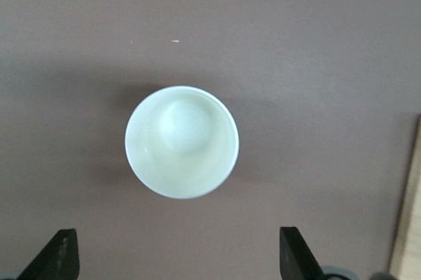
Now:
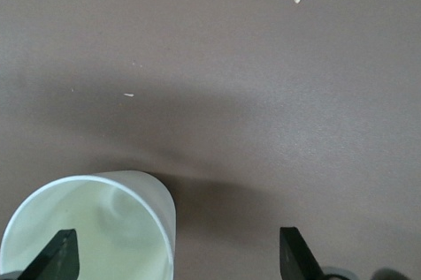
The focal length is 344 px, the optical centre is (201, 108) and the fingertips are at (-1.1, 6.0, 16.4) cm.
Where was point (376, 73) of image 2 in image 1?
[355, 9]
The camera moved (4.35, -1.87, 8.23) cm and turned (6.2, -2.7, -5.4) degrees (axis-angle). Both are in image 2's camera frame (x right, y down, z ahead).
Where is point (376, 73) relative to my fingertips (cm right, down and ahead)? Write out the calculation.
Match in image 1: (355, 9)
Lens distortion: small, but there's too little parallax to triangulate reliably
Depth by eye ≈ 21.6 cm
Right of the camera = (x - centre x) × depth / focal length = (376 - 201) × 21.6 / 344 = 11.0 cm
Down from the camera = (y - centre y) × depth / focal length = (73 - 108) × 21.6 / 344 = -2.2 cm
From the fingertips = (right, down, depth) - fingertips = (11.0, -2.2, 21.6) - (-1.1, 6.0, 16.4) = (12.1, -8.2, 5.2) cm
Is that point where the fingertips would close? no
